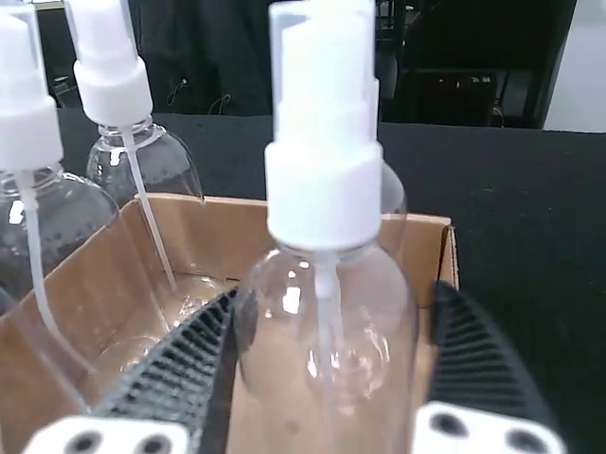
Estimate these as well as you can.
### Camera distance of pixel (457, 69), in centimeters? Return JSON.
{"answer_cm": 156.7}

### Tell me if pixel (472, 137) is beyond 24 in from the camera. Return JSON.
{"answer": false}

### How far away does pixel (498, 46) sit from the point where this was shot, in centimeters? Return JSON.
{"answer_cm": 152.9}

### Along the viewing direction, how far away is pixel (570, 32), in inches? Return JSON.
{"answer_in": 58.2}

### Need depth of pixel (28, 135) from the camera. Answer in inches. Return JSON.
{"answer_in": 4.4}

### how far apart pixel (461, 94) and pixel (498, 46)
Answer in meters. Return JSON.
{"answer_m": 0.193}

